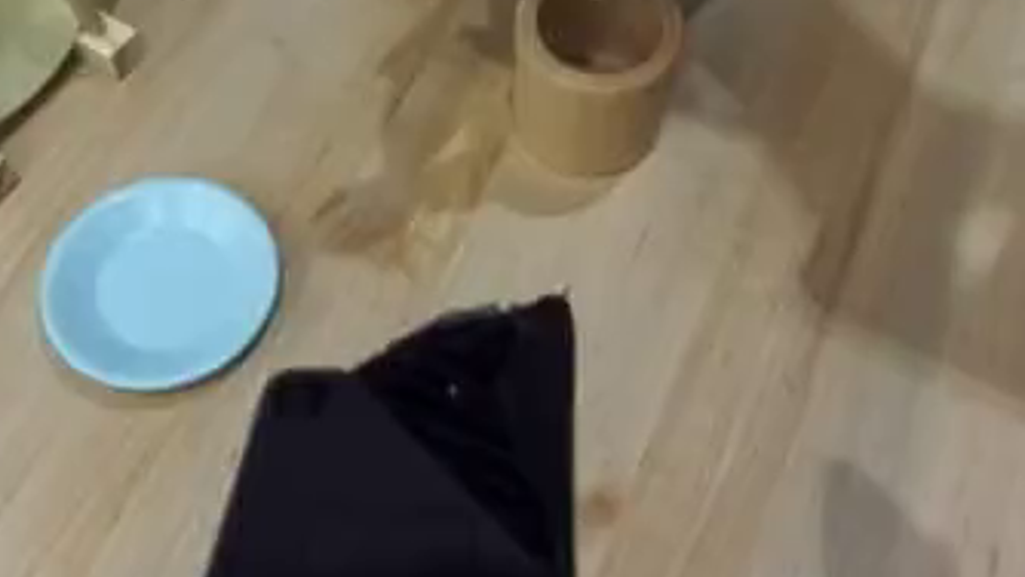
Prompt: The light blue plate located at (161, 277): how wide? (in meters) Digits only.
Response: 0.078

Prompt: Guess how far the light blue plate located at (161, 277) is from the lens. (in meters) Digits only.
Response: 0.389

